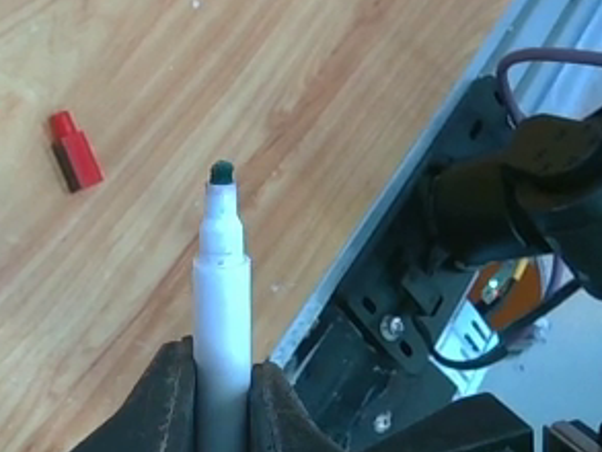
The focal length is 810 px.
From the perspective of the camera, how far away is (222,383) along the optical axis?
4.85 inches

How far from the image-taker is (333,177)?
0.442 m

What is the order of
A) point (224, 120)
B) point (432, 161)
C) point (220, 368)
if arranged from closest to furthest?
point (220, 368)
point (224, 120)
point (432, 161)

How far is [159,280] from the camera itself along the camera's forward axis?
1.196 feet

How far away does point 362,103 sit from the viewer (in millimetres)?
464

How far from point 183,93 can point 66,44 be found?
6.1cm

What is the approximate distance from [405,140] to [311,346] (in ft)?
0.464

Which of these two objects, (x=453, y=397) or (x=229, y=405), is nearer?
(x=229, y=405)

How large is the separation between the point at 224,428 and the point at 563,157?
0.977 ft

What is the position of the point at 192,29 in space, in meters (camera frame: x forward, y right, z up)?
(0.397, -0.054, 0.096)

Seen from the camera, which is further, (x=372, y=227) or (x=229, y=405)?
(x=372, y=227)

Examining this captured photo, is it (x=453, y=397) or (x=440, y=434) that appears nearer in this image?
(x=440, y=434)

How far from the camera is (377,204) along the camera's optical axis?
0.461 metres

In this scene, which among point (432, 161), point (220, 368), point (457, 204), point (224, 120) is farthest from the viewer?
point (432, 161)

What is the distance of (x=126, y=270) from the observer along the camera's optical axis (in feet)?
1.163

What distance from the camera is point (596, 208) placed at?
0.368m

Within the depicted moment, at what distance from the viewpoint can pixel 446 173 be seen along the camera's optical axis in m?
0.463

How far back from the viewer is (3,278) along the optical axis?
1.045ft

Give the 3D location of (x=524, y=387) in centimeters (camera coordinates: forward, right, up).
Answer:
(52.1, 14.2, -10.3)

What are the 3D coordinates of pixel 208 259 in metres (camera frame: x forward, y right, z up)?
(0.119, -0.014, -0.005)

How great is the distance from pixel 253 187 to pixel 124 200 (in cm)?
7.4

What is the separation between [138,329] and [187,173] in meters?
0.079

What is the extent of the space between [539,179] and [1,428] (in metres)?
0.267
